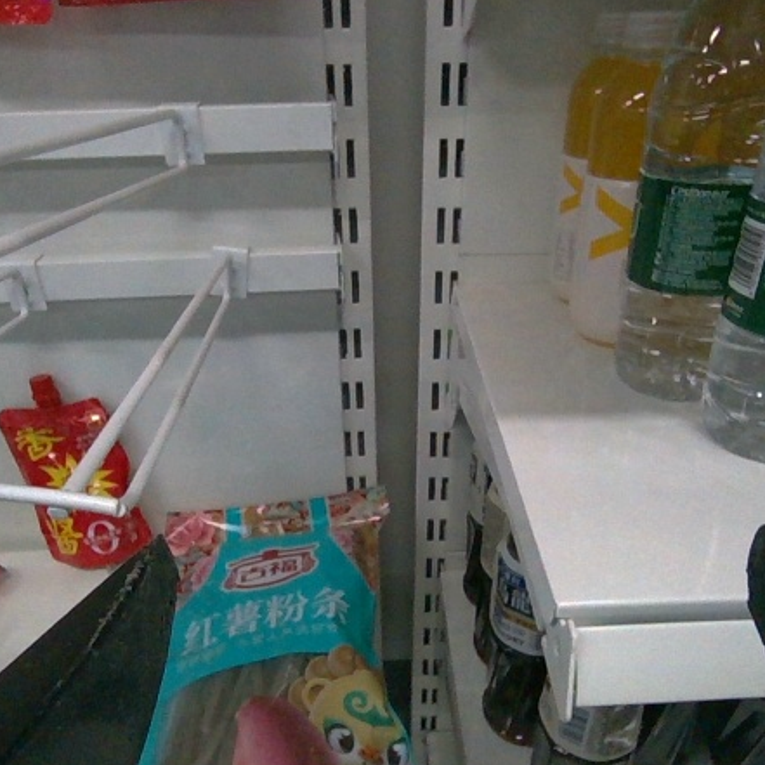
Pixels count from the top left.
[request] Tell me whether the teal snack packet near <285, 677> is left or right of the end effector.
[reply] left
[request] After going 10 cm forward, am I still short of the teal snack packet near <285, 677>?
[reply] yes
